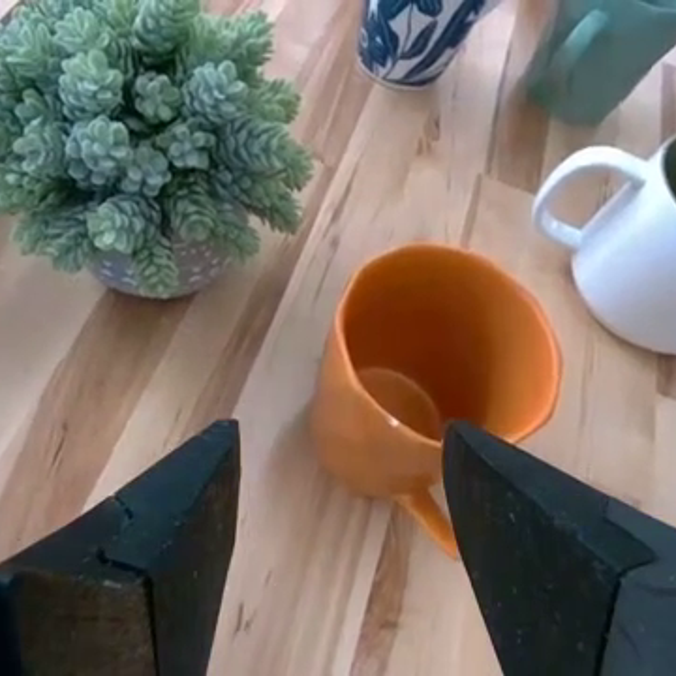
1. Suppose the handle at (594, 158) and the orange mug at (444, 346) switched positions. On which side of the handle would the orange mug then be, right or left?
Right.
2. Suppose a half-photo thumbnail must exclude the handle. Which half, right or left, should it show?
Left.
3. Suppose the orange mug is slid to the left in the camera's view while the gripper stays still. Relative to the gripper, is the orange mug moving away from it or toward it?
Toward it.
